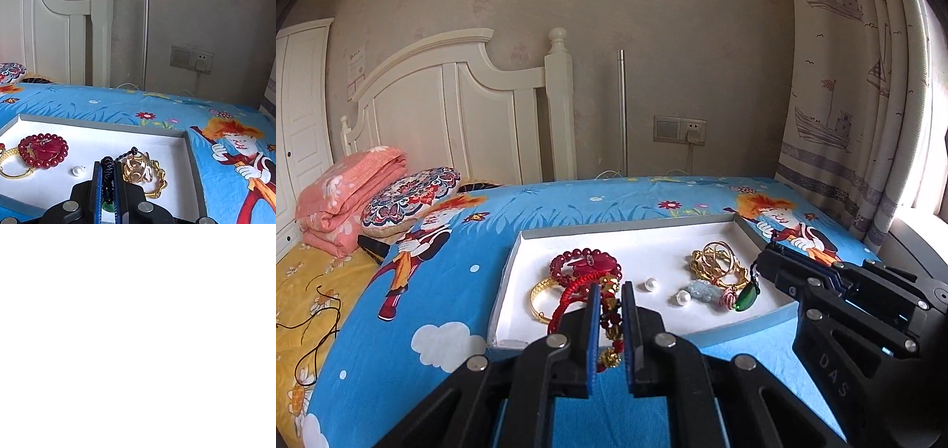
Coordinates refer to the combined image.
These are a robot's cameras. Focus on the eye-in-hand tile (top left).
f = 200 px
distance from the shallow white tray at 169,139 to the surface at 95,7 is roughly 67.8 cm
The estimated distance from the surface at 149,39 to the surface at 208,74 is 28.9 cm.
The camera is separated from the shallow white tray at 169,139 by 31.1 cm.
